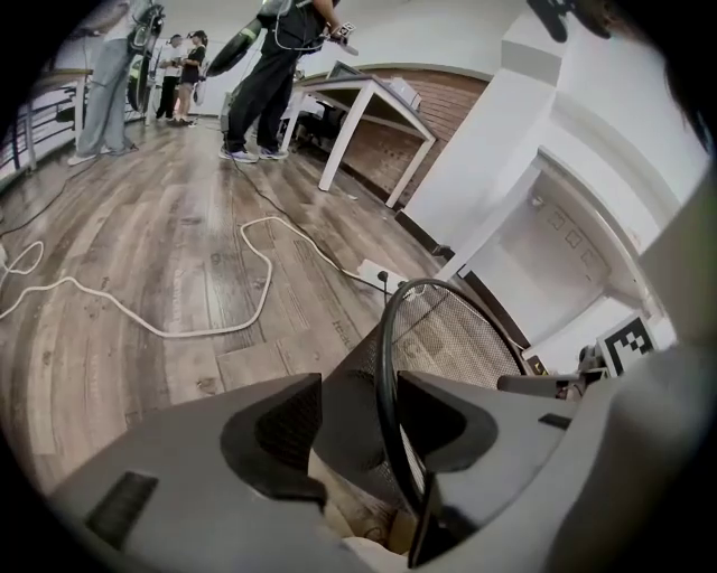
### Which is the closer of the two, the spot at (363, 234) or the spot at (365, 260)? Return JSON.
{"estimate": "spot at (365, 260)"}

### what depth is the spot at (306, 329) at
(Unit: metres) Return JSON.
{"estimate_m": 0.356}

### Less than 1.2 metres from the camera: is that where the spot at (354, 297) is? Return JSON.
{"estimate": true}

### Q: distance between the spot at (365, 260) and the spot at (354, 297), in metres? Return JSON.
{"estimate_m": 0.170}

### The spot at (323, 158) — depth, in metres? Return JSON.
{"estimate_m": 2.013}

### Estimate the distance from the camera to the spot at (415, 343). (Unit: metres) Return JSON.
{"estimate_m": 0.481}

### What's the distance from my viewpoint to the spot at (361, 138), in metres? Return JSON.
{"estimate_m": 1.622}

